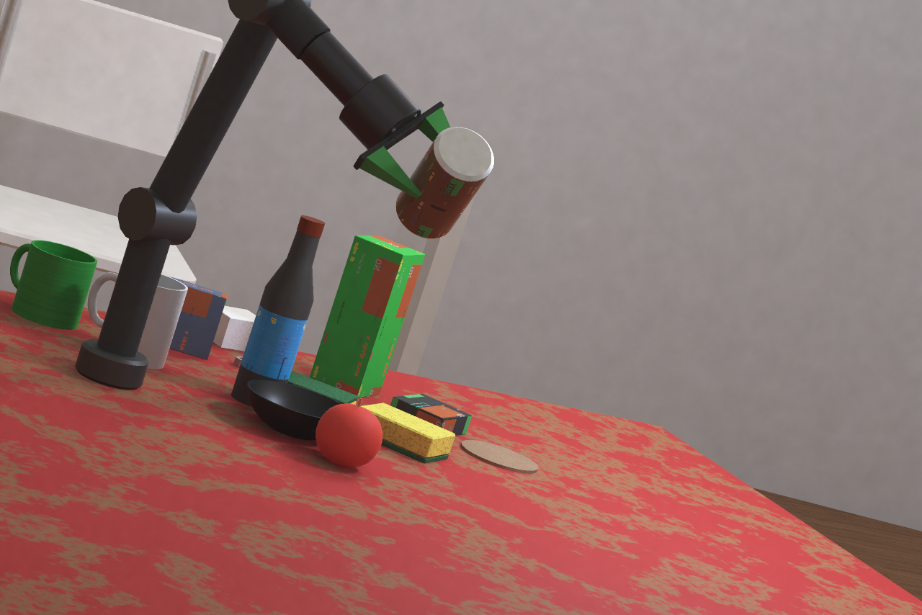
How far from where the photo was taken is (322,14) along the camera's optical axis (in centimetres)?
622.9

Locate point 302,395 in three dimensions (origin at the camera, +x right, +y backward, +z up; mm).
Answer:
(-187, -3087, -104)

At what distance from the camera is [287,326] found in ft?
10.071

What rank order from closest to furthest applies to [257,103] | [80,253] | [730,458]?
[80,253] < [257,103] < [730,458]

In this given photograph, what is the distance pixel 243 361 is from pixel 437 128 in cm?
49.7

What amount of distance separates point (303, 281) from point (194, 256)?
10.713ft

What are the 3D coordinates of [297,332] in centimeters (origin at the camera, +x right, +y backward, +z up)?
(-19.3, -308.0, -2.9)

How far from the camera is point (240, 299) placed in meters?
6.357

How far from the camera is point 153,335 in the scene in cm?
309.4

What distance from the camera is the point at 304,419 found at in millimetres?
2967

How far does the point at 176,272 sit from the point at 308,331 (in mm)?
1716

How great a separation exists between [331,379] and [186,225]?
0.435m

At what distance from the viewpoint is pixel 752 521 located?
3354 millimetres

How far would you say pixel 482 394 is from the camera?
3.583 m

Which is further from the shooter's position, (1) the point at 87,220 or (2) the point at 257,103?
(2) the point at 257,103

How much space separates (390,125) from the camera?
268.8 cm

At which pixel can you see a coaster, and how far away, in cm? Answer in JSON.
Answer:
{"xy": [499, 456], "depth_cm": 322.8}

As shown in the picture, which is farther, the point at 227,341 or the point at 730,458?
the point at 730,458
